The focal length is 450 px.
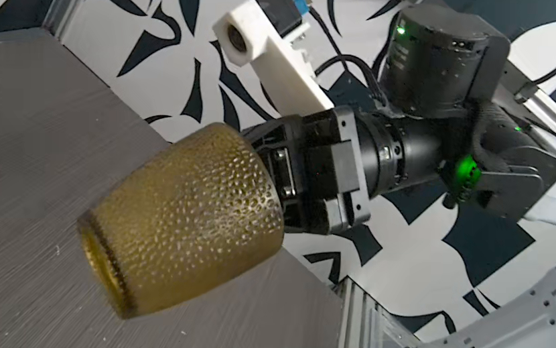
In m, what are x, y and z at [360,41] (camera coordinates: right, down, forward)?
(0.136, -0.211, 0.761)

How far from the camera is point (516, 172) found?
31.5cm

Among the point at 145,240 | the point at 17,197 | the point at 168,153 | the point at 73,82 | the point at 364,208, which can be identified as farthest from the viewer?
the point at 73,82

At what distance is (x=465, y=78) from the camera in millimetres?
280

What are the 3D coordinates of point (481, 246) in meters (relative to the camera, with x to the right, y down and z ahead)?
(0.365, 0.121, 0.844)

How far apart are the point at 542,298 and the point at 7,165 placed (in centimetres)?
63.3

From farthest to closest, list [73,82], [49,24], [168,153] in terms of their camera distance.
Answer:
[49,24] → [73,82] → [168,153]

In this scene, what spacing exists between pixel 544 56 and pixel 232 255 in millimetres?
671

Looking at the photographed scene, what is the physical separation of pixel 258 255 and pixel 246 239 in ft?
0.046

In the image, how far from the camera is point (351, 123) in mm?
259

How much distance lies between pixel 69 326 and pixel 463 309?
72.6 cm

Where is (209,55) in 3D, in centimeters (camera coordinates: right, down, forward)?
(-13.2, -21.0, 83.4)

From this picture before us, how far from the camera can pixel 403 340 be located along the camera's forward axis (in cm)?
91.3

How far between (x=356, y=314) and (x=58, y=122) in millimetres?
608

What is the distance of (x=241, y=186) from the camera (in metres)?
0.211

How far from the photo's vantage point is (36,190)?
551 mm

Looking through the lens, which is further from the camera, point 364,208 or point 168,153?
point 364,208

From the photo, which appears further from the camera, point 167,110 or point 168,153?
point 167,110

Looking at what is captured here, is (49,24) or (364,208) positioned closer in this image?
(364,208)

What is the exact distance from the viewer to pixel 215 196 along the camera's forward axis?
0.674 feet

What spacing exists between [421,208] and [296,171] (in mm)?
631

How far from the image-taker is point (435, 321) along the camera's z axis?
923 mm

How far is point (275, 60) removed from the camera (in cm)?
28.0
